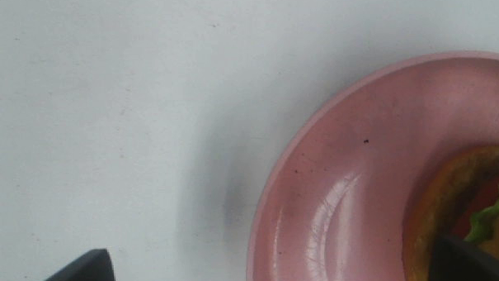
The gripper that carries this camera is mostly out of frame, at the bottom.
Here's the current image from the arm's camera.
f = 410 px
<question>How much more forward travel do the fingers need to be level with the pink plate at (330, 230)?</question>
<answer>8.9 centimeters</answer>
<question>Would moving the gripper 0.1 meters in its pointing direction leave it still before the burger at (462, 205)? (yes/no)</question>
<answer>no</answer>
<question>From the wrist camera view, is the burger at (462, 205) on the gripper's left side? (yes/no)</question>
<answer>no</answer>
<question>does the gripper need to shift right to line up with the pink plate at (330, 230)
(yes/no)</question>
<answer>yes</answer>
